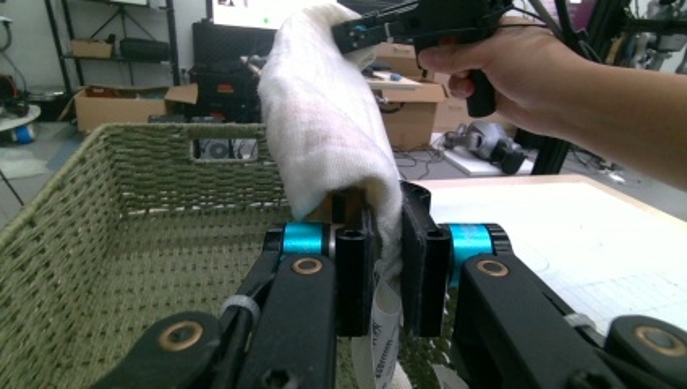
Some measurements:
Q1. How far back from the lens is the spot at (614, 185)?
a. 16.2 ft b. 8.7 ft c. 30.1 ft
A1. b. 8.7 ft

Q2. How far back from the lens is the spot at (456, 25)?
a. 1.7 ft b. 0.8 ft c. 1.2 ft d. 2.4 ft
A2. b. 0.8 ft

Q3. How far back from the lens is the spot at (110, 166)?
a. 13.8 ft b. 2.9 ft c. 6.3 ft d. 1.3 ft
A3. d. 1.3 ft

